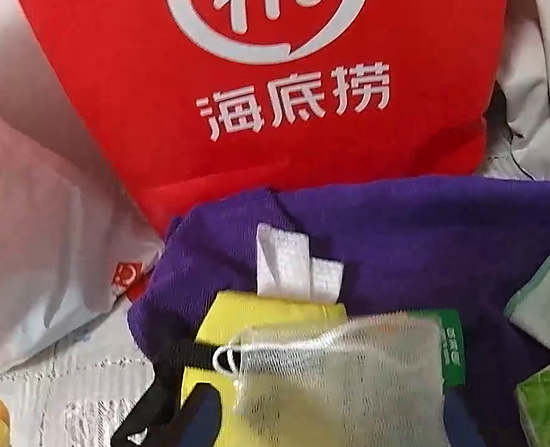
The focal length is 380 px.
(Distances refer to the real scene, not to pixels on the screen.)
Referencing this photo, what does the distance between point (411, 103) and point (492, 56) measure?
54 millimetres

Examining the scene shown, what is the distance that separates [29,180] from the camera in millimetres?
188

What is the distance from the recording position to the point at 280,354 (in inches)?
5.66

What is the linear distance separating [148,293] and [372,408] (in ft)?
0.378

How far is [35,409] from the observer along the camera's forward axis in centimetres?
20.1

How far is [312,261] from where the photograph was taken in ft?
0.634

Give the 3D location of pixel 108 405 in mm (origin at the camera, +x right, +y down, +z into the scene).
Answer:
(-104, 102, 195)

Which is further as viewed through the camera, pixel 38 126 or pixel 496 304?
pixel 38 126

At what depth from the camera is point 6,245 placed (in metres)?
0.172

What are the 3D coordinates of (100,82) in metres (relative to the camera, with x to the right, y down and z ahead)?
(-0.090, -0.074, 0.171)

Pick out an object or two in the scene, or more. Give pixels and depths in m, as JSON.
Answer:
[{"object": "purple towel", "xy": [432, 226], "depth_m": 0.206}, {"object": "red paper bag", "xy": [246, 27], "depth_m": 0.156}, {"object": "green packet", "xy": [454, 350], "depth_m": 0.157}]

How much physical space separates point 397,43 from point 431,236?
0.360 ft

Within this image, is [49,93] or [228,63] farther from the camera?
[49,93]

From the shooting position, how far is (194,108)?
187 millimetres

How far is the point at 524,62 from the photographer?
19.7cm

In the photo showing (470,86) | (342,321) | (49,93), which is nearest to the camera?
(342,321)

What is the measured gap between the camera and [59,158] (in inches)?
8.46

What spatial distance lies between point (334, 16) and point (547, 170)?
0.184m
